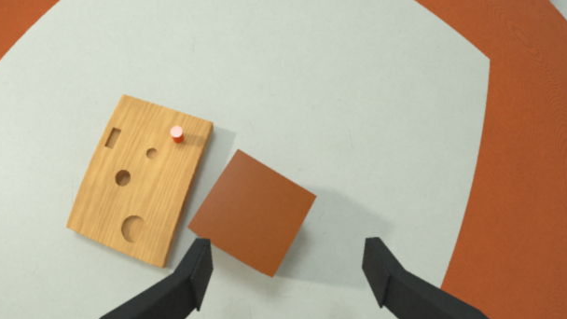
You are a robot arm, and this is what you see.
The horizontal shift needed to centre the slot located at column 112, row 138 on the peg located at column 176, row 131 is 5.7 centimetres.
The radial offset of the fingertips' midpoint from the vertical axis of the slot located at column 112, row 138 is 15.3 centimetres.
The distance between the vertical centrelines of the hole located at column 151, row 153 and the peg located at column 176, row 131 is 2.5 centimetres.
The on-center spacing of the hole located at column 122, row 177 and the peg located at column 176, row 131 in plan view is 5.5 centimetres.
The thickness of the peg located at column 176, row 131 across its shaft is 0.9 centimetres.
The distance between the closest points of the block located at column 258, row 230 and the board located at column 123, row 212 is 1.5 centimetres.
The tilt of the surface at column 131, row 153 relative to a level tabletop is 0 deg.
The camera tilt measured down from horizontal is 68 deg.
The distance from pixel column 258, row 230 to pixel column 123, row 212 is 11.0 centimetres.
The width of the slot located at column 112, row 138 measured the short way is 0.9 centimetres.
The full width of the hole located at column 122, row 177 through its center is 1.3 centimetres.
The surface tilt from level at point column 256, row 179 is 0 deg.
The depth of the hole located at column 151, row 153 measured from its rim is 0.4 centimetres.
